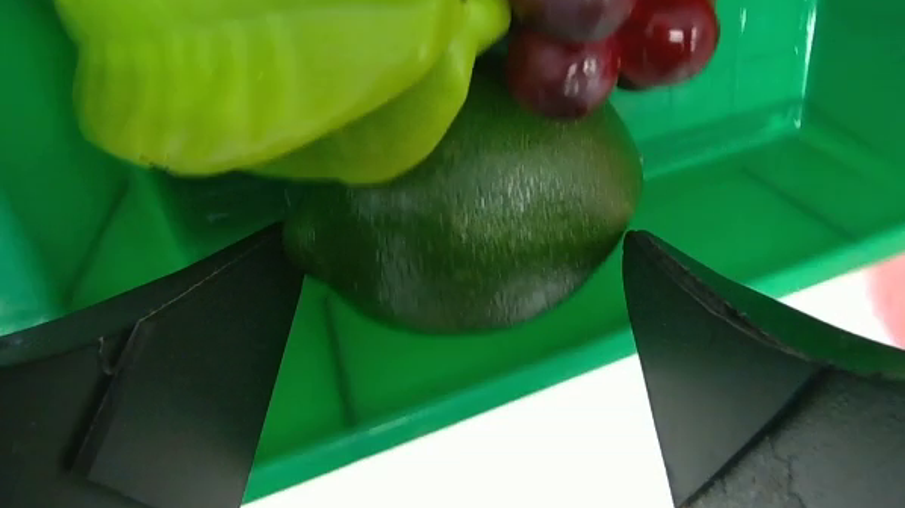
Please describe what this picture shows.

Two dark gripper fingers are positioned on either side of a dark green, fruit-like object in a green container, with a light green ribbed object and several dark red, grape-like spheres above it.

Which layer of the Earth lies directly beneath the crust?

The mantle lies directly beneath the Earth's crust.

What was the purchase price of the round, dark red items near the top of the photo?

The photo does not show what those items cost, so their price cannot be determined.

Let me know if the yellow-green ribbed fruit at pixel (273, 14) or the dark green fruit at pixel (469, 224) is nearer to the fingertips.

The dark green fruit

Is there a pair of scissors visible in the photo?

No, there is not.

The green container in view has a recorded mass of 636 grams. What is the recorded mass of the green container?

The recorded mass of the green container is 636 grams.

